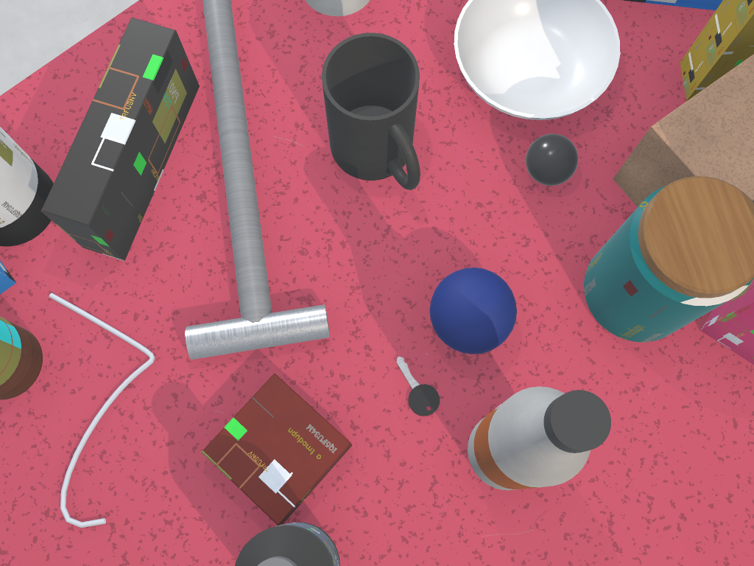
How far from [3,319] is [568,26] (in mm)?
528

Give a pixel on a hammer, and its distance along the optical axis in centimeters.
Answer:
(244, 218), 63.7 centimeters

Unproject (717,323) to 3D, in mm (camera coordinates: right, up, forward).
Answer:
(263, -32, 610)

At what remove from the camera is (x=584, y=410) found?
15.44 inches

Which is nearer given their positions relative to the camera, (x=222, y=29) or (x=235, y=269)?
(x=235, y=269)

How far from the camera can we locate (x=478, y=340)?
0.58 m

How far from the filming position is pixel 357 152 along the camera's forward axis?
623mm

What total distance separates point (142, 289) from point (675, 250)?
1.346 feet

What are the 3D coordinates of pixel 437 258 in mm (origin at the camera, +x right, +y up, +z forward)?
(50, 21, 655)

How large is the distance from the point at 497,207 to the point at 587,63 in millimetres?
154

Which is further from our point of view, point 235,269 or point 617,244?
point 235,269

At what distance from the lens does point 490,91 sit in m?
0.69

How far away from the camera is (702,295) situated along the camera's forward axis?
0.50 meters

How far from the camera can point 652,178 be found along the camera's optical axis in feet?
2.04

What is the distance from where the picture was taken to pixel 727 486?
60.7 centimetres

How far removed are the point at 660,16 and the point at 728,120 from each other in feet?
0.60

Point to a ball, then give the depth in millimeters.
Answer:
(551,159), 636 millimeters

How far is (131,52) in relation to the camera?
608mm

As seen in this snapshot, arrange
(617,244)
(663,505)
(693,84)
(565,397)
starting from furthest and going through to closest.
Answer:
(693,84), (663,505), (617,244), (565,397)
